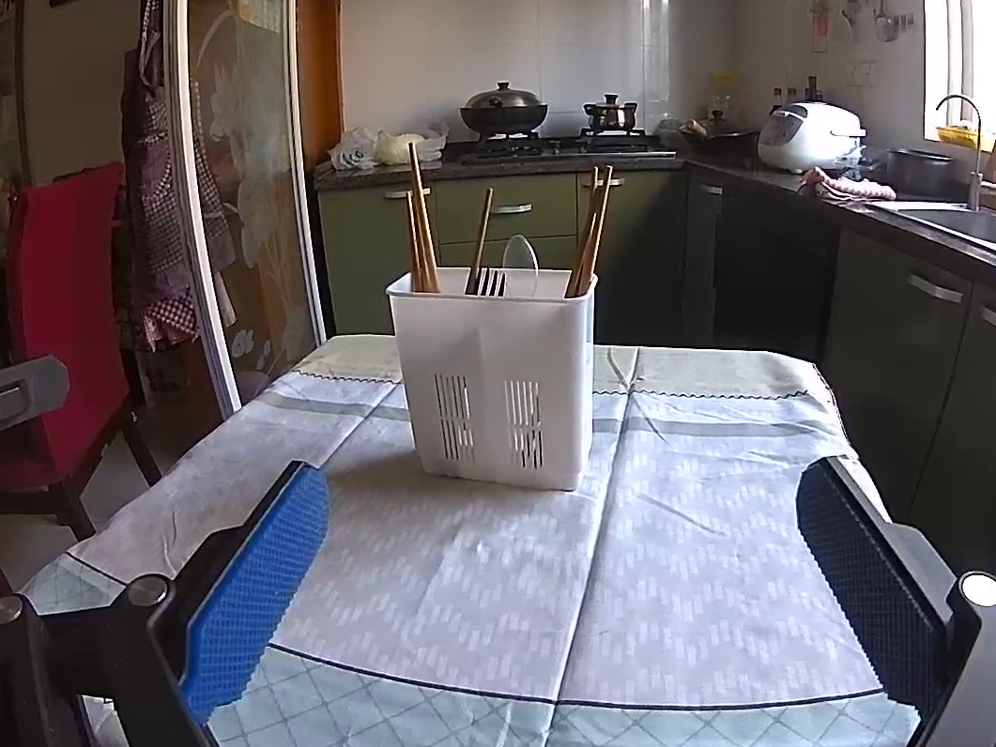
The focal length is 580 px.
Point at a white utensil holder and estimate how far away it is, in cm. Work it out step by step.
Location: (495, 371)
Edges: (402, 376), (592, 380)
Apparent size = sqrt((592 - 402)^2 + (380 - 376)^2) = 190 px
Physical size ≈ 13.9 cm
Depth = focal length * physical size / apparent size = 580 * 13.9 / 190 = 42.4 cm
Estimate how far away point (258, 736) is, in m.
0.212
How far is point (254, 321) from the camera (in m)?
1.250
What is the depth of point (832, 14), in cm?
172.3
